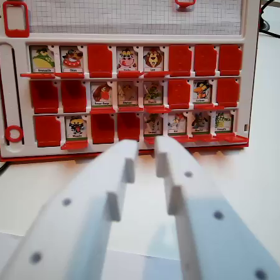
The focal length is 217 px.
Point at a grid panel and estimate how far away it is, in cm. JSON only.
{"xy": [129, 7], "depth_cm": 24.0}
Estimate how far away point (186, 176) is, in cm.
7.9
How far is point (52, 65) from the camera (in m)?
0.240
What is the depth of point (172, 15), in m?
0.247
